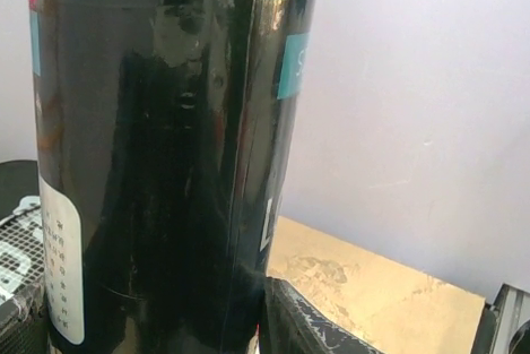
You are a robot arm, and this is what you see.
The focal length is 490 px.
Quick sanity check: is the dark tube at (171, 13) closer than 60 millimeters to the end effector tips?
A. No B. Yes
A. No
